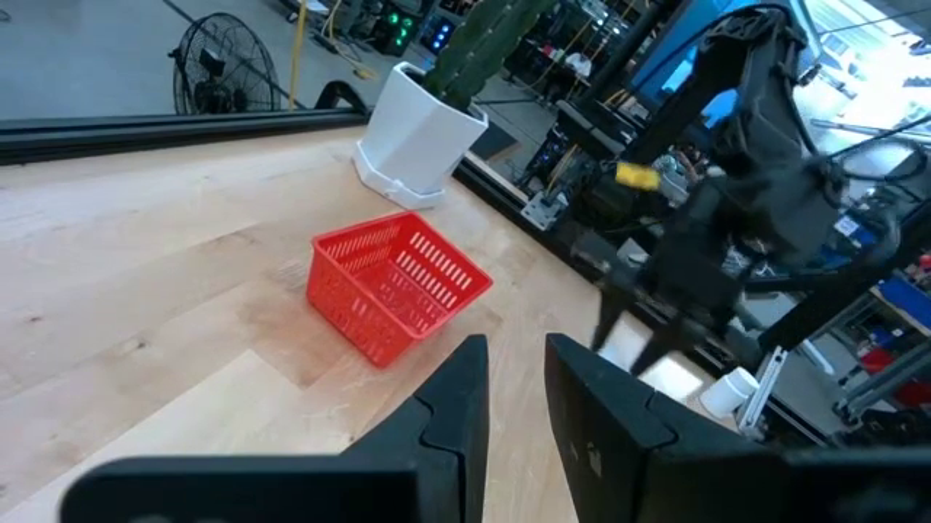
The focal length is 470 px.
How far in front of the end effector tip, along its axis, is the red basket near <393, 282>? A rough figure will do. 0.34m
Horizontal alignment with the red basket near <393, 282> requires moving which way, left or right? left
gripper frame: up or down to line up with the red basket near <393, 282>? down
